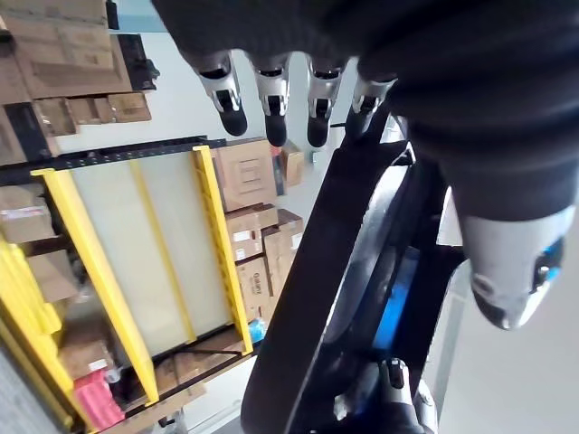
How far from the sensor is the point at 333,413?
25.7cm

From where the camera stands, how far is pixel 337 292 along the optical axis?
18.4 centimetres

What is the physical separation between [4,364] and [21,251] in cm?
59.1

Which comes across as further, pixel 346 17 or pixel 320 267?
pixel 320 267

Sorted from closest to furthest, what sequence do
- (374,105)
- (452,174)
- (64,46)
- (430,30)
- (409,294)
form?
(430,30), (452,174), (374,105), (409,294), (64,46)

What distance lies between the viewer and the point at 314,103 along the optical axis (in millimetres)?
207

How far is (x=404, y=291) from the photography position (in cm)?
31.8

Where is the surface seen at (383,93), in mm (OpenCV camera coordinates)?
(46, -73, 149)

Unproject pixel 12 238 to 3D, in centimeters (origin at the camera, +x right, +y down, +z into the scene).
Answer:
(-122.1, 2.5, 121.6)

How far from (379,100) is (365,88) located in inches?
0.55

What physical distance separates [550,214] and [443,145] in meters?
0.050

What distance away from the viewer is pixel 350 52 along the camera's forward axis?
0.301 ft

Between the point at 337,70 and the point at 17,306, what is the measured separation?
69.04 inches

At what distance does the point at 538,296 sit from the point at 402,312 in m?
0.180

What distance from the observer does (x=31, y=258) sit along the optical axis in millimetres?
1307

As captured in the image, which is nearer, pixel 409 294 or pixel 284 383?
pixel 284 383

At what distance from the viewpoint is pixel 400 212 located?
301 mm

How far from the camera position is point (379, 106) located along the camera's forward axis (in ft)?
0.578

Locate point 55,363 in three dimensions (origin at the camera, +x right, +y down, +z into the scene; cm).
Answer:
(-123.8, 67.5, 145.7)

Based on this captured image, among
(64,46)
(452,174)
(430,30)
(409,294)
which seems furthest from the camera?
(64,46)

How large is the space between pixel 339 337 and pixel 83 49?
59.02 inches

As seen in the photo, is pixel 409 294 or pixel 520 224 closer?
pixel 520 224

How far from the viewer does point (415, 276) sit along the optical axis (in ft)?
1.051
